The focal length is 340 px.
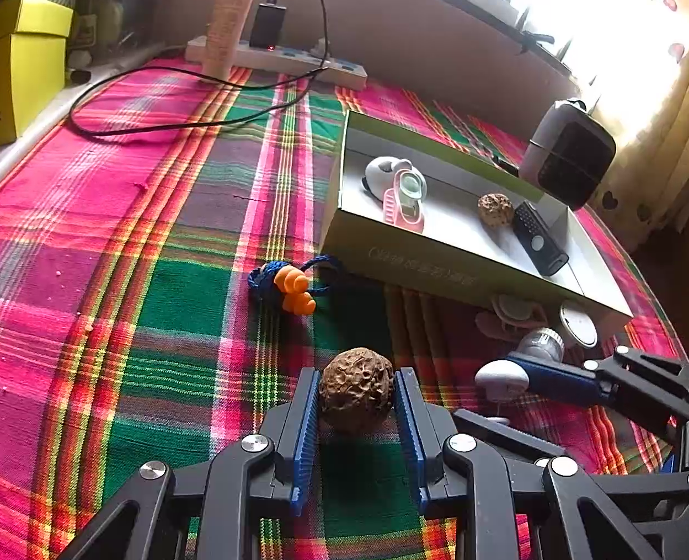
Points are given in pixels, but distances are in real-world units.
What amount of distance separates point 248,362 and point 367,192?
0.149 metres

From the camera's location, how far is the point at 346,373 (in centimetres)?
10.8

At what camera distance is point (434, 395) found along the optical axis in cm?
14.2

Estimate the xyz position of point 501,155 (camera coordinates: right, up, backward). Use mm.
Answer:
(236, 192, -454)

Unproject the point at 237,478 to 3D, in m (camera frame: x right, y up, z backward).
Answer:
(-0.024, -0.044, -0.064)

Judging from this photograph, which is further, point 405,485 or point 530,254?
point 530,254

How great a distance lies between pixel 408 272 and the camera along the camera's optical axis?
0.555 feet

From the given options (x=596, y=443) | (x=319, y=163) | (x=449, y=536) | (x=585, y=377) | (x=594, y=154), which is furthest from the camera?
(x=594, y=154)

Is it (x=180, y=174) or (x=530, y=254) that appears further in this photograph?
(x=530, y=254)

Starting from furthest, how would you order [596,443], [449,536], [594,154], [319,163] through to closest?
[594,154], [319,163], [596,443], [449,536]

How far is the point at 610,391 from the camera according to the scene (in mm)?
112

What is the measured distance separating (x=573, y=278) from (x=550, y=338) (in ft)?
0.495

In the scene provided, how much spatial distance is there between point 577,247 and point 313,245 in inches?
10.00

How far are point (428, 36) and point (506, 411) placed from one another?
629 millimetres

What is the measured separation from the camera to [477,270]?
16.5cm

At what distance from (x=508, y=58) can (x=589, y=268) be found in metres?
0.541

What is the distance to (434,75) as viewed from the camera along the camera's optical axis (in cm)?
55.4

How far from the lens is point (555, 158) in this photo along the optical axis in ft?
1.100

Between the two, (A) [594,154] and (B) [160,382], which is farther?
(A) [594,154]

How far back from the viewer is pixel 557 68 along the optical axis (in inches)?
21.59

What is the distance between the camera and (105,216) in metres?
0.148

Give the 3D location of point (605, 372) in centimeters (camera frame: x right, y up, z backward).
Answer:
(12.1, -4.2, -12.0)

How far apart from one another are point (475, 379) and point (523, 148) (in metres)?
0.598
